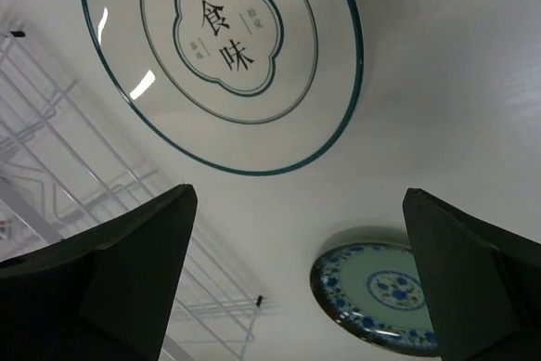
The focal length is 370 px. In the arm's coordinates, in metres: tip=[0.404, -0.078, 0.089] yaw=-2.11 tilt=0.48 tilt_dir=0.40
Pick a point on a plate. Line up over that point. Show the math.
Plate: at (224, 22)
Spot straight below the gripper: (363, 91)
Gap right in the picture ≈ -0.096 m
Gap up in the picture ≈ 0.034 m
Picture right, in the arm's axes = (cos(yaw), sin(yaw)) = (cos(-2.11), sin(-2.11)) = (-0.513, -0.858)
Picture up, in the arm's axes = (-sin(yaw), cos(yaw)) = (0.858, -0.513)
Move = gap right × picture right + gap up × picture up = -0.096 × (-0.513, -0.858) + 0.034 × (0.858, -0.513) = (0.078, 0.065) m
Target = tip + move = (0.404, -0.078) + (0.078, 0.065) = (0.482, -0.013) m
Distance to move = √(0.078² + 0.065²) = 0.102 m
Lined up already (within 0.02 m)? 0.102 ≥ 0.02, so no
